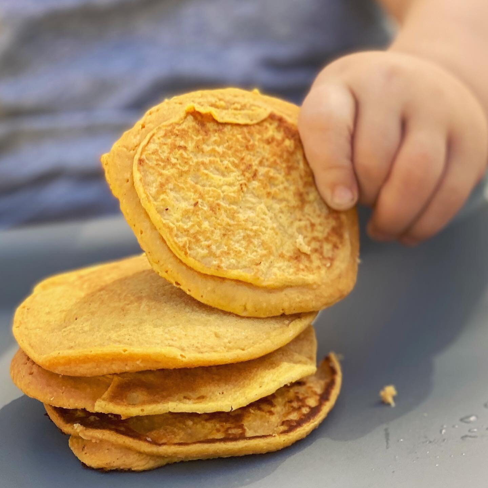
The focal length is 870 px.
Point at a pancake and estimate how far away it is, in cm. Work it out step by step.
Location: (171, 384)
Opposite edges: (27, 394), (315, 369)
Span in the image = √((315 − 27)² + (394 − 369)²) = 289 px
Actual span ≈ 6.9 cm
Distance = focal length × actual span ÷ span in the image = 870 × 6.9 ÷ 289 = 20.8 cm
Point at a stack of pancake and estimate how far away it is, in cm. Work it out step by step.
Location: (195, 294)
Opposite edges: (116, 466), (283, 103)
Span in the image = √((283 − 116)² + (466 − 103)²) = 400 px
Actual span ≈ 9.8 cm
Distance = focal length × actual span ÷ span in the image = 870 × 9.8 ÷ 400 = 21.3 cm
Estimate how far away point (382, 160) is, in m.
0.236
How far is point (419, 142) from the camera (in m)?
0.236
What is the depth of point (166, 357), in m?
0.196
